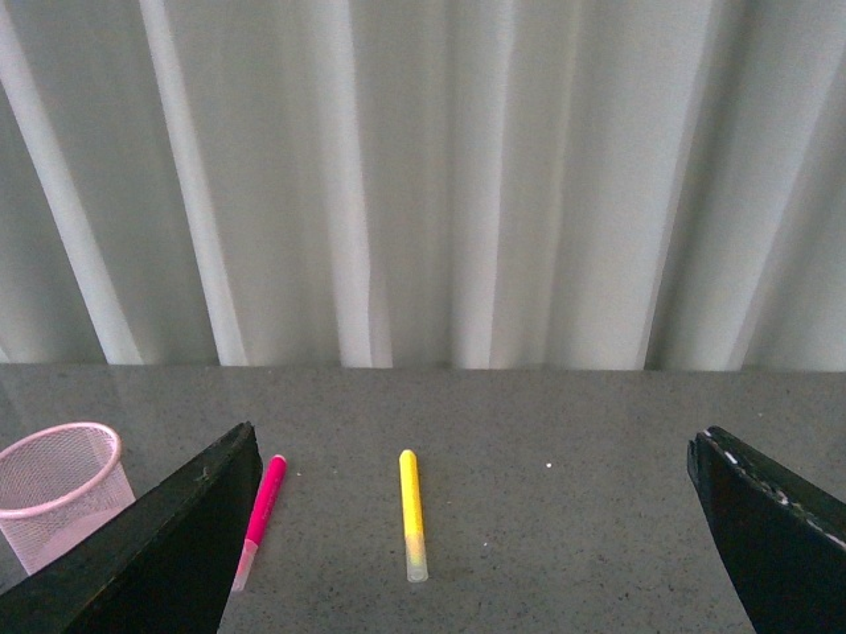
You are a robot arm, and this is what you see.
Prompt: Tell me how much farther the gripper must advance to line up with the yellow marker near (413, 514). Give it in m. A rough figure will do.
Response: around 0.22 m

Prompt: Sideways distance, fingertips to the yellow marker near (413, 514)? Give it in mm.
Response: left by 17 mm

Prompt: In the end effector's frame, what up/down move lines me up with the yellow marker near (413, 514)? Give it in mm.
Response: down by 285 mm

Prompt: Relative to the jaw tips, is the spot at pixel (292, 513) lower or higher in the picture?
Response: lower

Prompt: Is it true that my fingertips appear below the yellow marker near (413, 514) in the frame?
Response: no

